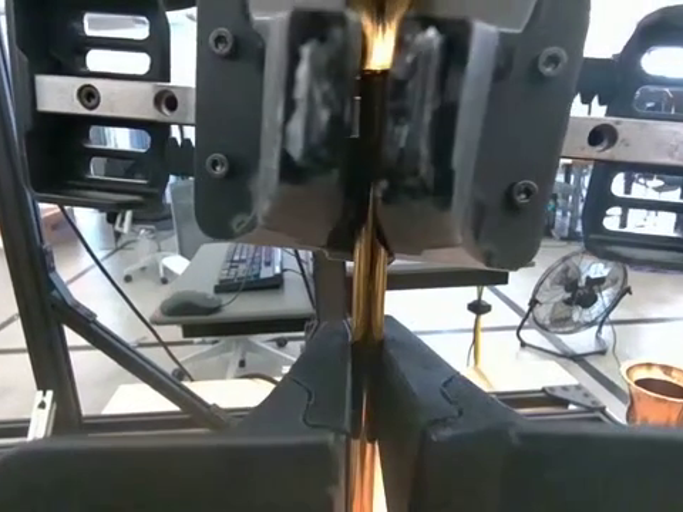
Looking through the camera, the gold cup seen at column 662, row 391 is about 21.3 centimeters away.
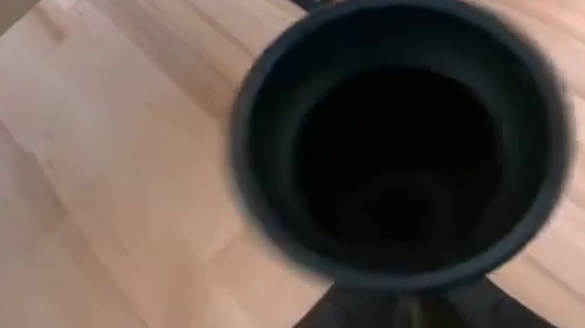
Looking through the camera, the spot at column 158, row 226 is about 31.0 centimeters away.
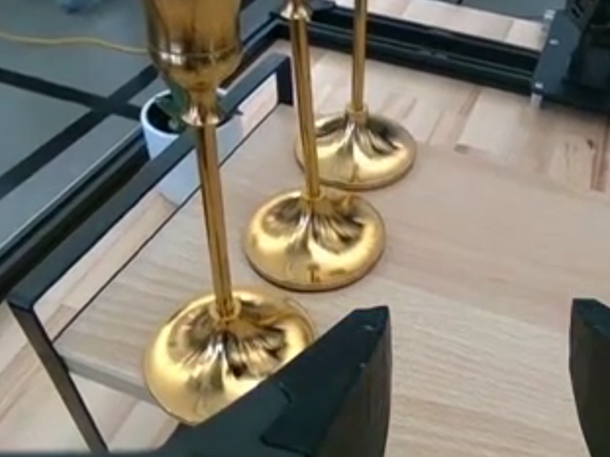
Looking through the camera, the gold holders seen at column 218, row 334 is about 25.4 centimeters away.
